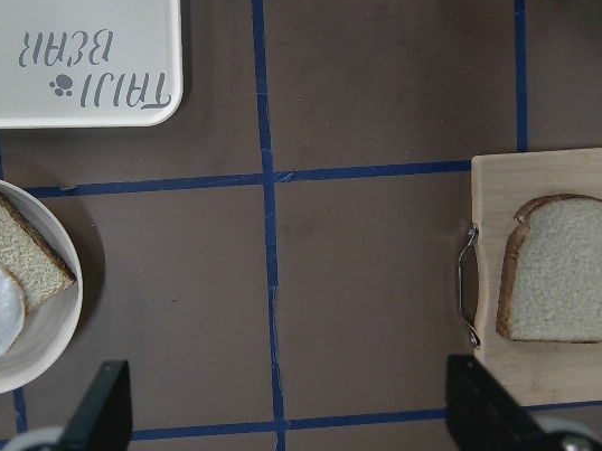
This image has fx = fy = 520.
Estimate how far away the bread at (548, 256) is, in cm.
47.3
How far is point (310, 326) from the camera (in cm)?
48.9
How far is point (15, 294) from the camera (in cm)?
45.2
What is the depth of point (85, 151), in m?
0.469
